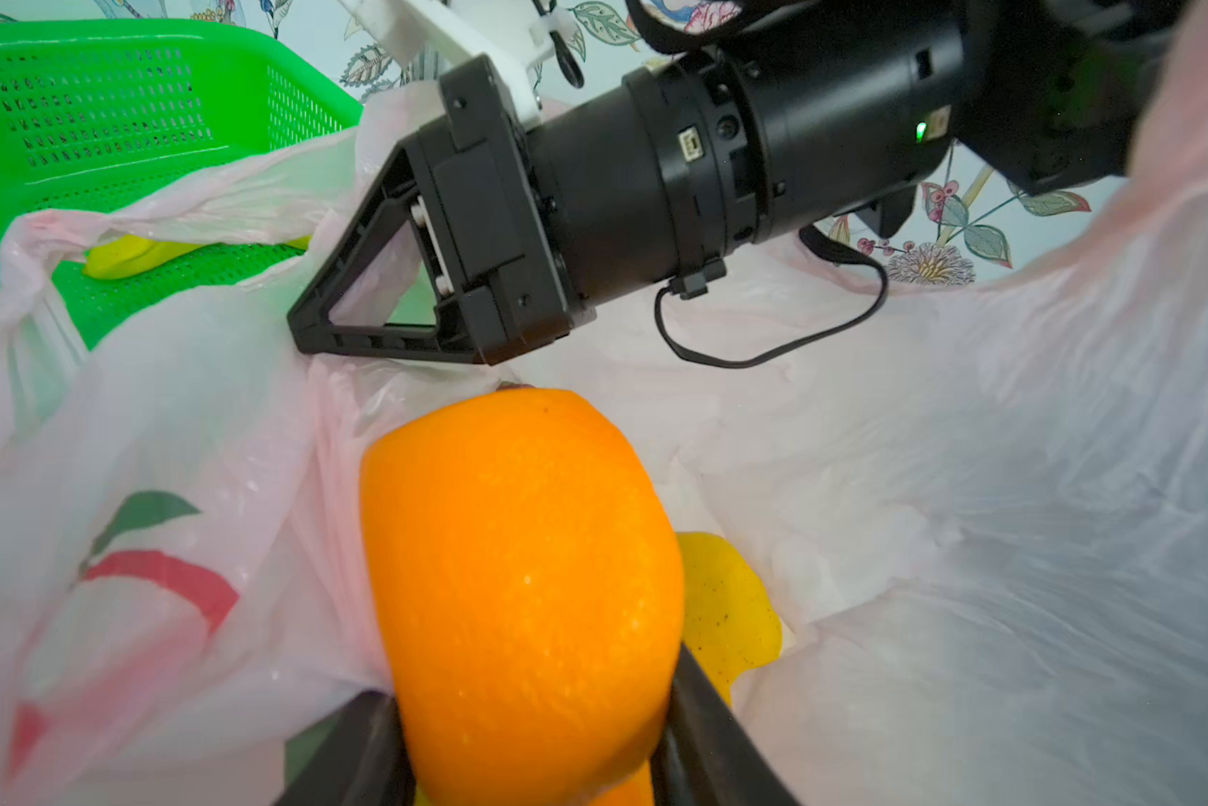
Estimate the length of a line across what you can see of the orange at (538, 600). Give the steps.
True span: about 4.8 cm
Opposite edges: (381, 633), (684, 570)
Span in the image = sqrt((684 - 381)^2 + (633 - 570)^2) = 309 px
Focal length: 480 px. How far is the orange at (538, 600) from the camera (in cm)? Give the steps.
Distance = focal length * true span / span in the image = 480 * 4.8 / 309 = 7.5 cm
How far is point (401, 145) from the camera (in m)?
0.132
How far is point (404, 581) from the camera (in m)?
0.074
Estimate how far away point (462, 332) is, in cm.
14.3
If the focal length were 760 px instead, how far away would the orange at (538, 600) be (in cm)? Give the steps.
Distance = focal length * true span / span in the image = 760 * 4.8 / 309 = 11.8 cm
